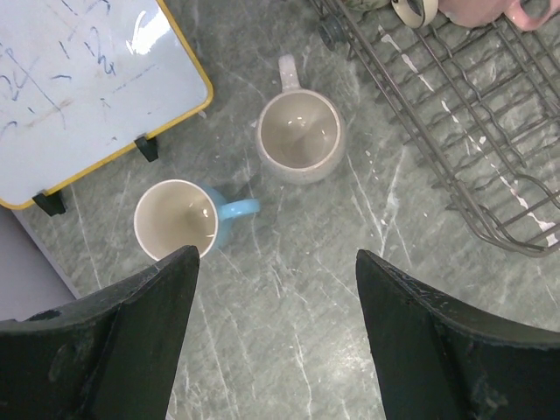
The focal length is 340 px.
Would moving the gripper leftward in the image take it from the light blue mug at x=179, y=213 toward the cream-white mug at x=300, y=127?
no
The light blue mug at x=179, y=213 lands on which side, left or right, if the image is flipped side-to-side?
right
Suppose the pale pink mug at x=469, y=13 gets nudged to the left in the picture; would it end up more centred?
yes
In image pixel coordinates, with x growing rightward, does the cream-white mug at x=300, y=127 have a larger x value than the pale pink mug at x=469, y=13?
no
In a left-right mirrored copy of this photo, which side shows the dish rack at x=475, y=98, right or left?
left
